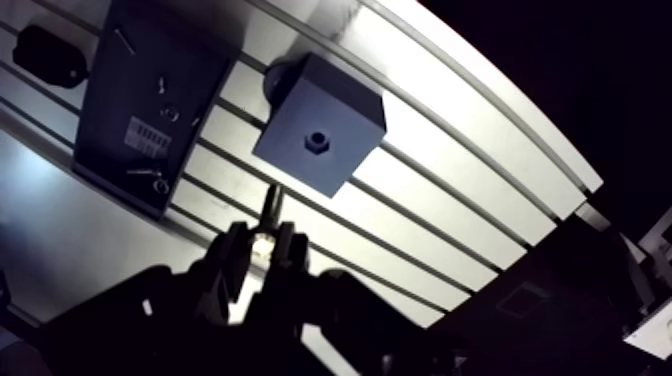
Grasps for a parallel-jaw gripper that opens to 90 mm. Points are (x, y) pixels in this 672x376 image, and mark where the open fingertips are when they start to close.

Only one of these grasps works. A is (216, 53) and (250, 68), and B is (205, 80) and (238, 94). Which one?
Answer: B

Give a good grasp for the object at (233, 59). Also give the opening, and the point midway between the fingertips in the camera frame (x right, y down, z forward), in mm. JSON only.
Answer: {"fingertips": [[191, 100], [223, 115]], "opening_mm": 33, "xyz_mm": [-114, -83, 332]}

